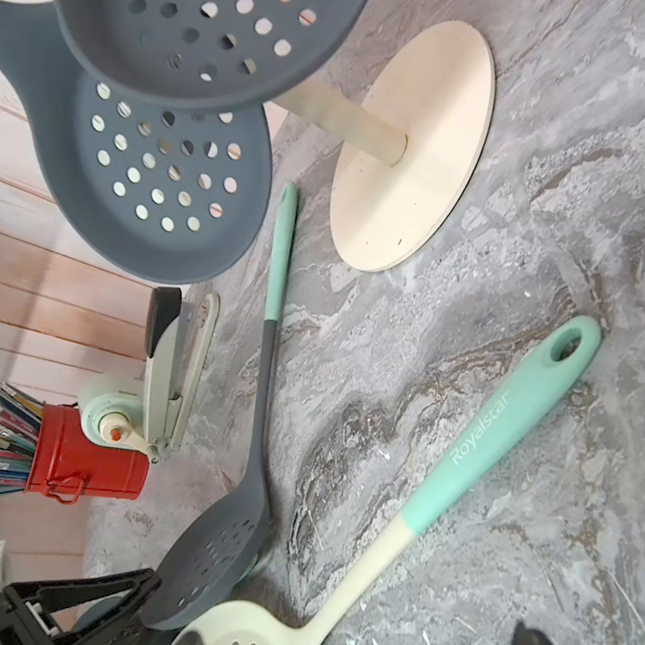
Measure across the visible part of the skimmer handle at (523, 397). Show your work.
Physical span ≈ 11.0 cm
Edges: (404, 522), (596, 321)
Span in the image = √((596 − 404)² + (522 − 321)²) = 278 px
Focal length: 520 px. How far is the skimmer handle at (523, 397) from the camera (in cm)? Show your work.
Depth = focal length × physical span ÷ span in the image = 520 × 11.0 ÷ 278 = 20.6 cm
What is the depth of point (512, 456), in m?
0.207
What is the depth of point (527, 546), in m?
0.193
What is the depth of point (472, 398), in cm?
23.1
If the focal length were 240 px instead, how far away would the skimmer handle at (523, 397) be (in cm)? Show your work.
Depth = focal length × physical span ÷ span in the image = 240 × 11.0 ÷ 278 = 9.5 cm
